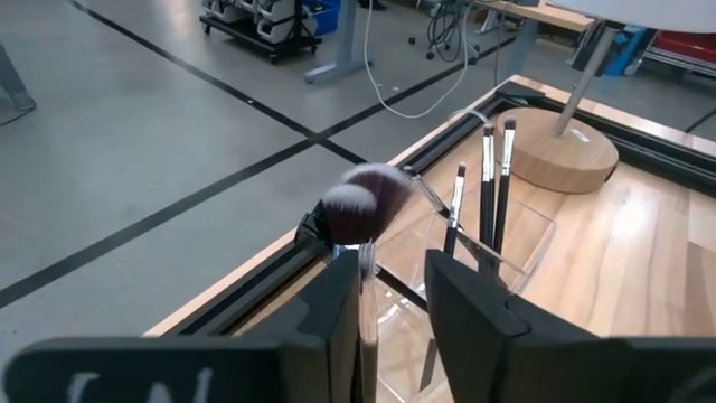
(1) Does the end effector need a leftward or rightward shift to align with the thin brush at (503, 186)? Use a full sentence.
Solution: To reach the thin brush at (503, 186), the hand has to go right.
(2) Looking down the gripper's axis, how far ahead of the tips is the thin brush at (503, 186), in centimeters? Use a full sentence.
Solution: The fingertips would come level with the thin brush at (503, 186) after a forward move of 13.2 cm.
